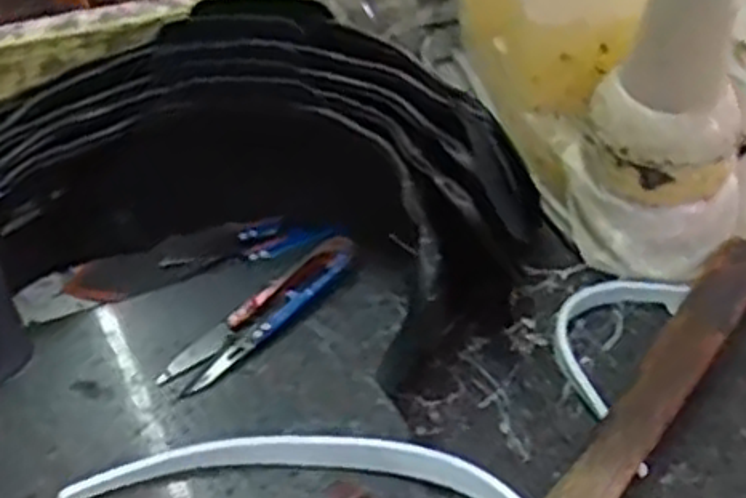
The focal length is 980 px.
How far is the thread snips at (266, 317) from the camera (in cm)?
43.6
